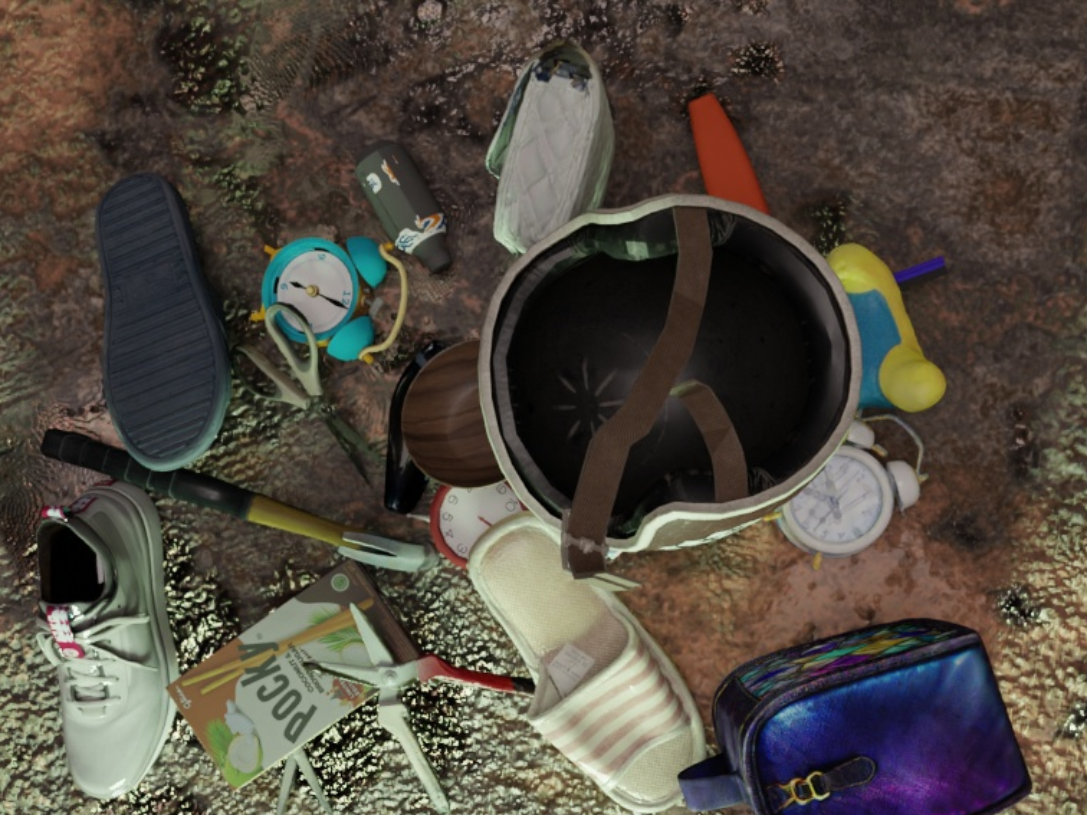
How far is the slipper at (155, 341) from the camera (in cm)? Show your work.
Edge pixels: (157, 174), (168, 471)
Actual size parallel to the image plane ≈ 24.1 cm
Size in pixels = √((168 - 157)² + (471 - 174)²) = 297 px
Focal length ≈ 1320 px
Depth = focal length · actual size / size in pixels = 1320 · 24.1 / 297 = 107.1 cm
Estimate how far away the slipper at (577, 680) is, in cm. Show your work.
Edge pixels: (490, 528), (678, 805)
Actual size parallel to the image plane ≈ 25.6 cm
Size in pixels = √((678 - 490)² + (805 - 528)²) = 335 px
Depth = focal length · actual size / size in pixels = 1320 · 25.6 / 335 = 100.9 cm
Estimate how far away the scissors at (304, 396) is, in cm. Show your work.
Edge pixels: (262, 309), (370, 484)
Actual size parallel to the image plane ≈ 16.6 cm
Size in pixels = √((370 - 262)² + (484 - 309)²) = 206 px
Depth = focal length · actual size / size in pixels = 1320 · 16.6 / 206 = 106.4 cm
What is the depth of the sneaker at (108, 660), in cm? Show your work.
Edge pixels: (88, 488), (126, 793)
Actual size parallel to the image plane ≈ 24.7 cm
Size in pixels = √((126 - 88)² + (793 - 488)²) = 307 px
Depth = focal length · actual size / size in pixels = 1320 · 24.7 / 307 = 106.2 cm
